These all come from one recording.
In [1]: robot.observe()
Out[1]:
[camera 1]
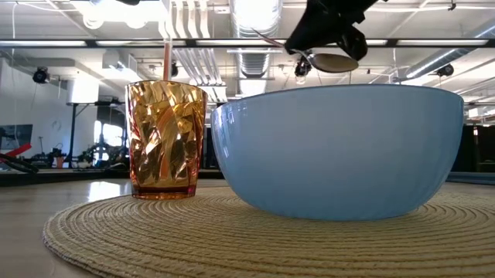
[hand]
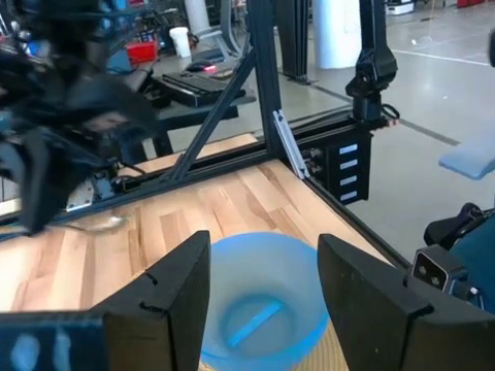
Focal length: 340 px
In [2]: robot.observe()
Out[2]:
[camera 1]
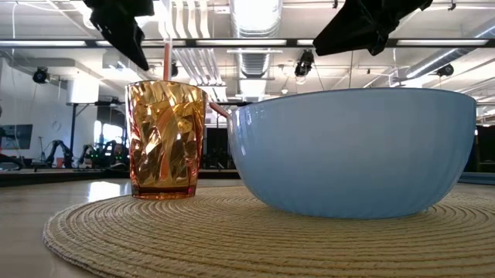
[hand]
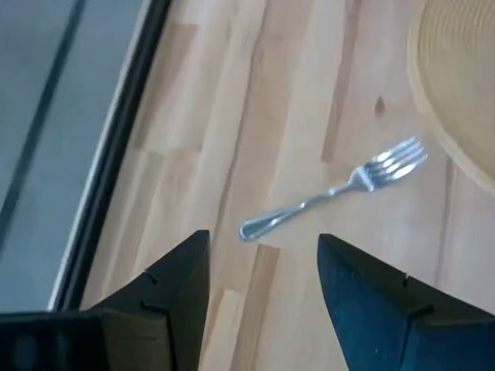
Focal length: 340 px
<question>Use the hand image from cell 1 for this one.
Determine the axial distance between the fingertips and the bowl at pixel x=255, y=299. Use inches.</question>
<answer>Counting only the direction the gripper points, the bowl at pixel x=255, y=299 is ahead of the jaw tips by 9.6 inches.</answer>
